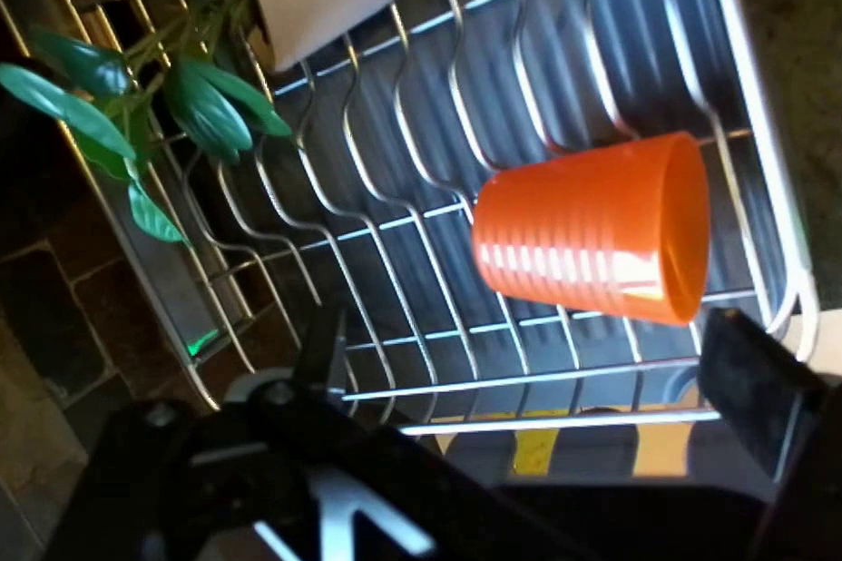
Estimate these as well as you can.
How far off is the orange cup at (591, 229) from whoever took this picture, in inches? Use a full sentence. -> In camera coordinates, the orange cup at (591, 229) has a depth of 9.8 inches.
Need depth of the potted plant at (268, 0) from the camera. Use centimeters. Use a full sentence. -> Seen from the camera, the potted plant at (268, 0) lies at a depth of 25.6 centimeters.
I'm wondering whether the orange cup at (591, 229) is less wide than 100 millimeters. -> Yes
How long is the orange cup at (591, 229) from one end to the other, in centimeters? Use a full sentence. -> The overall length of the orange cup at (591, 229) works out to 9.6 centimeters.
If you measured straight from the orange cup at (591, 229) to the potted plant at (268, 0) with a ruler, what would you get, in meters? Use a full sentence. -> The orange cup at (591, 229) and the potted plant at (268, 0) sit about 0.151 meters from each other.
